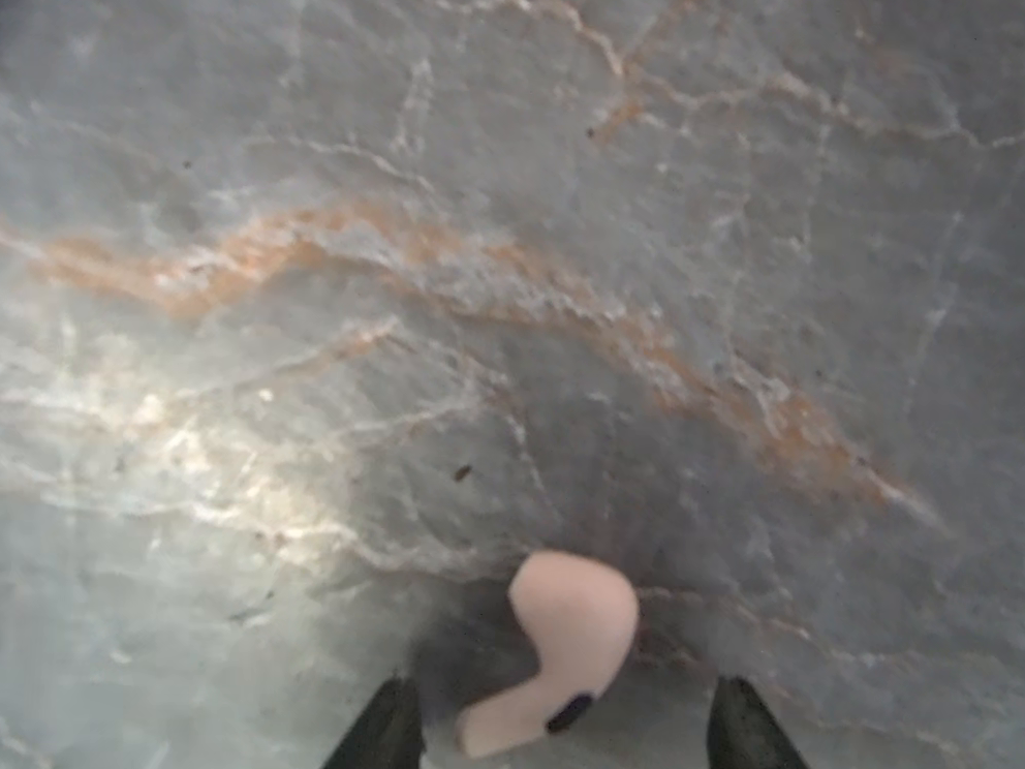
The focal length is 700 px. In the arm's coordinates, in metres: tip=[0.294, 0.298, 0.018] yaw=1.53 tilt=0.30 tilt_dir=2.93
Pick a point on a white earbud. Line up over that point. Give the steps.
White earbud: pixel (569, 593)
Where the gripper would land: (554, 701)
Error right in the picture ≈ 0.002 m
Error up in the picture ≈ 0.015 m
Picture right, in the arm's axes = (cos(yaw), sin(yaw)) = (cos(1.53), sin(1.53)) = (0.041, 0.999)
Picture up, in the arm's axes = (-sin(yaw), cos(yaw)) = (-0.999, 0.041)
Move = error right * picture right + error up * picture up = 0.002 * (0.041, 0.999) + 0.015 * (-0.999, 0.041) = (-0.015, 0.003) m
Goal = tip + move = (0.294, 0.298) + (-0.015, 0.003) = (0.279, 0.301) m
Distance to move = sqrt((-0.015)^2 + 0.003^2) = 0.015 m
Lined up to begin with (within 0.02 m)? 0.015 < 0.02, so yes
